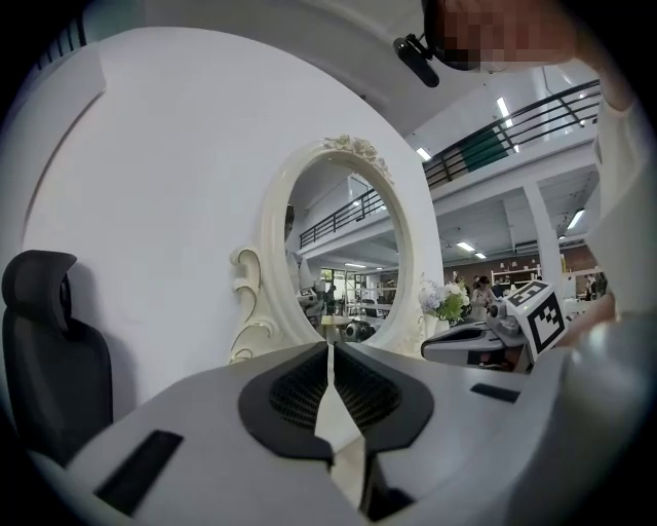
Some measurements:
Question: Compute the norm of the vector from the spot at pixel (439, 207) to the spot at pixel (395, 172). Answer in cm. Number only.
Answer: 249.9

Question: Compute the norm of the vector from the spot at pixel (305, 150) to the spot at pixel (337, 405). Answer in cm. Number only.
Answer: 62.4

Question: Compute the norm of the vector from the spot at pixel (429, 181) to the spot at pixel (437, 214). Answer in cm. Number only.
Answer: 78.1

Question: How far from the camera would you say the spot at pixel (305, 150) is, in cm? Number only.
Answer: 33.9

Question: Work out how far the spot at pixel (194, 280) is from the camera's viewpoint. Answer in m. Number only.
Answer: 0.204

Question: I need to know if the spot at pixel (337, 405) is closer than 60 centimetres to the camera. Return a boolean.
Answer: true

